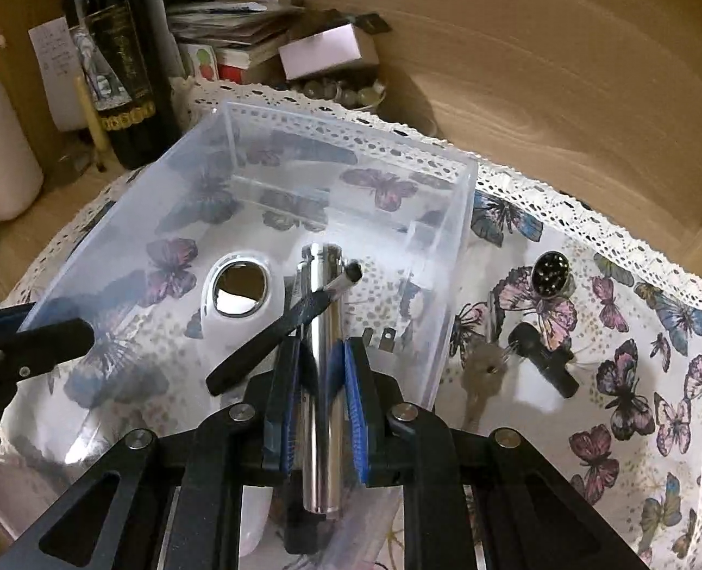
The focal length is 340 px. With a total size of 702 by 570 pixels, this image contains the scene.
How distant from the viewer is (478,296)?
0.211 metres

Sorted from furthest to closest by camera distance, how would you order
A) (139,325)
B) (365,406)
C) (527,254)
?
(527,254) → (139,325) → (365,406)

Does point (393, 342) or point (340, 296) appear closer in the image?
point (340, 296)

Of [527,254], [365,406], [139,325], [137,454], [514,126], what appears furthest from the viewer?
[514,126]

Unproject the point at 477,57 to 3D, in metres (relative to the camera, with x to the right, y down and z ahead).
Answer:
(0.126, -0.209, 0.246)

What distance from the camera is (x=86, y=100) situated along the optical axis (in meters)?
0.225

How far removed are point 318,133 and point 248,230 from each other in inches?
3.25

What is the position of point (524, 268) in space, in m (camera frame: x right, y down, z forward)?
(0.130, -0.011, 0.229)

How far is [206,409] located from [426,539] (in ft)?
0.461

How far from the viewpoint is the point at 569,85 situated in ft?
0.736

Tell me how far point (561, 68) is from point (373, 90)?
185 mm

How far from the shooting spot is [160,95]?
22.6 cm

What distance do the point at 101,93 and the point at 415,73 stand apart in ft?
0.964

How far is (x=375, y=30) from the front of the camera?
25.3 cm

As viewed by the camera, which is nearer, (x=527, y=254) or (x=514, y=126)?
(x=527, y=254)

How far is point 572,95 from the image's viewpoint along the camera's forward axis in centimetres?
23.0

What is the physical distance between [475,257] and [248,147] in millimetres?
175

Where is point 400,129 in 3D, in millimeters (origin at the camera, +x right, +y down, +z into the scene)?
(42, -123, 244)

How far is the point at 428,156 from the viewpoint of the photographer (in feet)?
0.553

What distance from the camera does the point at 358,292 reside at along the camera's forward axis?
0.202 metres

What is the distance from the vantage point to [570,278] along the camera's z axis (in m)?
0.228

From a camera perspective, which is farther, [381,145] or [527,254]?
[527,254]

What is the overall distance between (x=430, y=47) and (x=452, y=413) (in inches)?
12.09
